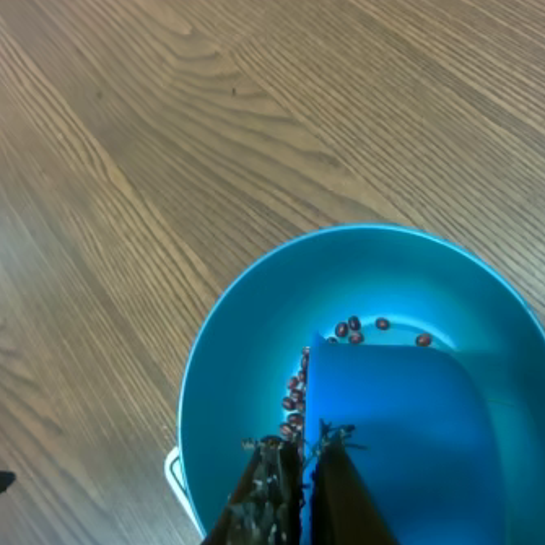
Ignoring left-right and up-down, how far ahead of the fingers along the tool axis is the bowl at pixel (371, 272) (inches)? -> 6.6
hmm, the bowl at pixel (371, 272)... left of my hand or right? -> right
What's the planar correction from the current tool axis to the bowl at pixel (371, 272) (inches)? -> 1.1 to the right and 1.5 down
